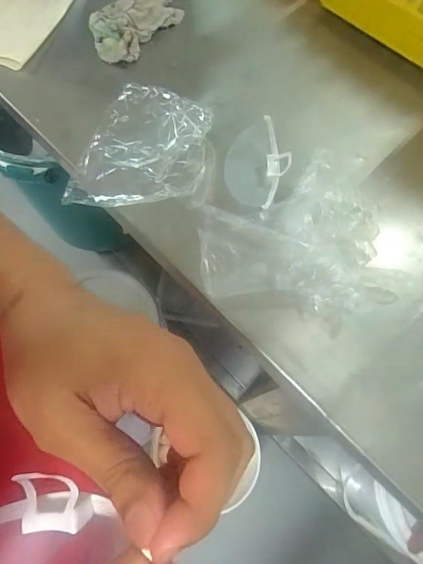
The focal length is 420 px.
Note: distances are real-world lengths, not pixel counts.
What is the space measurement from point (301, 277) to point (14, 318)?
388 millimetres

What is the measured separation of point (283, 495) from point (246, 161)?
3.607ft

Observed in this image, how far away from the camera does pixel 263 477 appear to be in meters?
1.344

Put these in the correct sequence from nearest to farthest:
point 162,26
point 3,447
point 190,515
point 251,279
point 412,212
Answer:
point 190,515, point 3,447, point 251,279, point 412,212, point 162,26

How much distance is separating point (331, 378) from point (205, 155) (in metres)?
0.338

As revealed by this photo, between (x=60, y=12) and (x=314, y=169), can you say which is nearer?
(x=314, y=169)

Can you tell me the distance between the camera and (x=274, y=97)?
26.78 inches

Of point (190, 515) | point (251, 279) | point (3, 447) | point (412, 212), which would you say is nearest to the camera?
point (190, 515)

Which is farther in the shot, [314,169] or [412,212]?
[412,212]

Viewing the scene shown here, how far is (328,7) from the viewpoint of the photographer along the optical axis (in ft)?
2.403

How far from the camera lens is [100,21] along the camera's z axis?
654 mm

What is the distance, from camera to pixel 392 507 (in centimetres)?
79.0

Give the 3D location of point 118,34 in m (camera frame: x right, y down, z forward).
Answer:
(-0.156, -0.409, 0.658)

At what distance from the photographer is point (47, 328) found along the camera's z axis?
19.1cm

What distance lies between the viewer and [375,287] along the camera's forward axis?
1.818ft

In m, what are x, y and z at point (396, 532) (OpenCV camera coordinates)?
(0.322, 0.441, 0.794)

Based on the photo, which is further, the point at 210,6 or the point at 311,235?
the point at 210,6

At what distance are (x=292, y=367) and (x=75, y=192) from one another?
37.0 cm

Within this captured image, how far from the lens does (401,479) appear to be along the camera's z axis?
48.7 cm

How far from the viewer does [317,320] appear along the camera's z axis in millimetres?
543

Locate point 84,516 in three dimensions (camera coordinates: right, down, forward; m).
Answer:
(-0.066, 0.119, 0.213)

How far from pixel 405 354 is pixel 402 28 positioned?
50.8cm

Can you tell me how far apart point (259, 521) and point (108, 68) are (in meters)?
1.313
